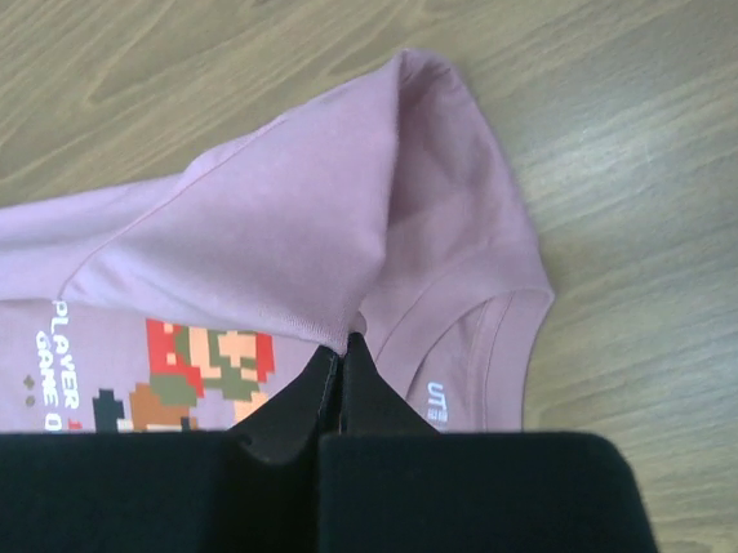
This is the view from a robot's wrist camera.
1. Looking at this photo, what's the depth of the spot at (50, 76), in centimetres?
Depth: 33.8 centimetres.
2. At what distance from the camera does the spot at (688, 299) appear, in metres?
Around 0.225 metres.
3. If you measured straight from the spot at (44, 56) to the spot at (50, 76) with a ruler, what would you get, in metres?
Roughly 0.015 metres in a straight line.
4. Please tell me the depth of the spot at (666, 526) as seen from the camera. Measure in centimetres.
Around 23.6 centimetres.
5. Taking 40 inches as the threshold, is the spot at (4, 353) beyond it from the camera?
No.
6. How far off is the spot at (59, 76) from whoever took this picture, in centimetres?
It's 33.5 centimetres away.
